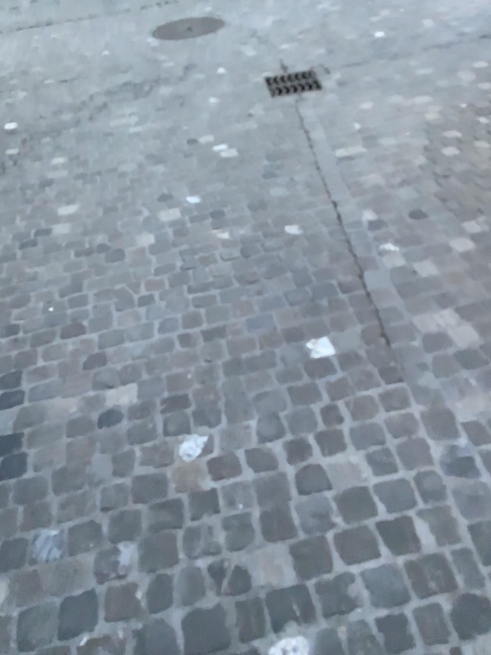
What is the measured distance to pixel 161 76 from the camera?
4.71 m

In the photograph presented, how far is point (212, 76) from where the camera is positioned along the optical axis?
179 inches

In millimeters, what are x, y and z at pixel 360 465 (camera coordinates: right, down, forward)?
(320, 399, 1475)

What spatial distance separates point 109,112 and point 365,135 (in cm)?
206

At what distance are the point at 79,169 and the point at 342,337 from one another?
7.35ft

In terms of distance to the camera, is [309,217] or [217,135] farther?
[217,135]

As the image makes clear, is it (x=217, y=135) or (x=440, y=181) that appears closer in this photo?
(x=440, y=181)

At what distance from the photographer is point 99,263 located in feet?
8.03

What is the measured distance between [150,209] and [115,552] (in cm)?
186

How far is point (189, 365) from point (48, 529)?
0.68 metres

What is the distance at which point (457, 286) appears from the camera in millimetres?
2002

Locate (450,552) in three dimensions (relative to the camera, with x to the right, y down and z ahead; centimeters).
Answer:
(49, 55, 127)

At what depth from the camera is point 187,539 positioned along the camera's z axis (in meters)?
1.36

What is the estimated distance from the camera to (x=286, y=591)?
1.24 metres

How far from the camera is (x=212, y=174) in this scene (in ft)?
10.0

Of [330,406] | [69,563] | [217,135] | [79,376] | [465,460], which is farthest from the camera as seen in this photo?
[217,135]

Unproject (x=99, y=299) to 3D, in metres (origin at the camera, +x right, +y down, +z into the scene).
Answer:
(-0.60, -0.09, 2.23)

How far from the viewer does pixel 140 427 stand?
1.67 m

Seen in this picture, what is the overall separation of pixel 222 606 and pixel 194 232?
67.9 inches

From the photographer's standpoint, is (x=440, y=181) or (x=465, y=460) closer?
(x=465, y=460)

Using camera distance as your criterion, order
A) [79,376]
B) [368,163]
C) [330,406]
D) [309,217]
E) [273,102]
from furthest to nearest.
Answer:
[273,102] > [368,163] > [309,217] > [79,376] > [330,406]

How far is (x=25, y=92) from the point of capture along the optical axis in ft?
15.7

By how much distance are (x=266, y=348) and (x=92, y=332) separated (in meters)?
0.69
